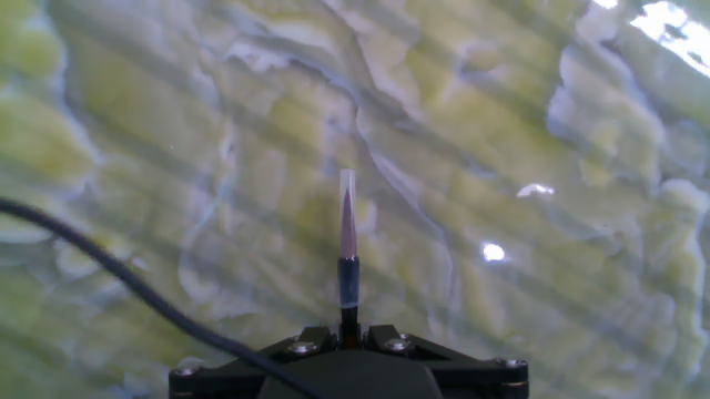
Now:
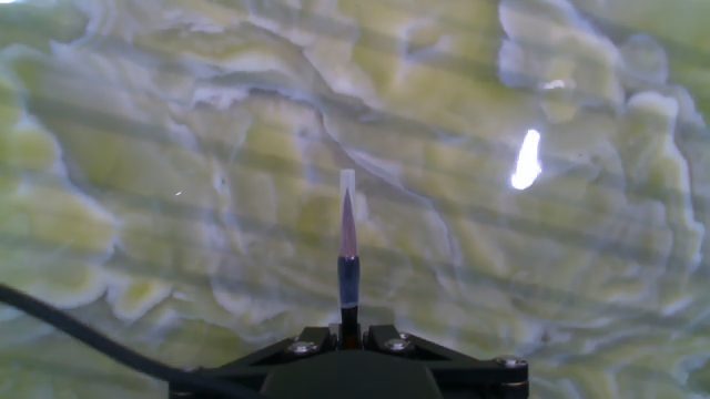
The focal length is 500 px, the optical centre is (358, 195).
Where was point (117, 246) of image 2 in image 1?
[89, 186]
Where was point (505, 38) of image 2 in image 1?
[560, 85]
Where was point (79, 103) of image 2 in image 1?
[104, 19]
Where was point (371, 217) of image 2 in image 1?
[376, 231]
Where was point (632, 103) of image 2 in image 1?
[666, 187]
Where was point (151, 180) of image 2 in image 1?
[153, 124]
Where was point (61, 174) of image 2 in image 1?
[57, 89]
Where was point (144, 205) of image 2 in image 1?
[136, 149]
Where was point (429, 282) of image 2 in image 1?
[418, 321]
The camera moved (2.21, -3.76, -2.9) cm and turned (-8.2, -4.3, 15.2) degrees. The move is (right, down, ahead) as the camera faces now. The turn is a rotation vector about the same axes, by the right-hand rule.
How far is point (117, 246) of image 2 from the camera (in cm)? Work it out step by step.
In image 1: (89, 186)
Lens distortion: small
With the camera's turn undone = (89, 186) rotated by (8.2, 4.3, -15.2) degrees = (132, 180)
Parallax in y = 180 - 246 = -66 px
Pixels from centre = 180 - 195 = -15 px
Depth = (focal length * move down - pixels from centre * move ahead) / parallax = (500 * (-3.76) - (-15) * (-2.9)) / (-66) = (-1880 - 43.5) / (-66) = -1923.5 / (-66) = 29.1 cm
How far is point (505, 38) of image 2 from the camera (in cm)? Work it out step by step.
In image 1: (560, 85)
Lens distortion: small
With the camera's turn undone = (560, 85) rotated by (8.2, 4.3, -15.2) degrees = (567, -57)
Parallax in y = -57 - 38 = -95 px
Pixels from centre = -57 - 195 = -252 px
Depth = (focal length * move down - pixels from centre * move ahead) / parallax = (500 * (-3.76) - (-252) * (-2.9)) / (-95) = (-1880 - 730.8) / (-95) = -2610.8 / (-95) = 27.5 cm
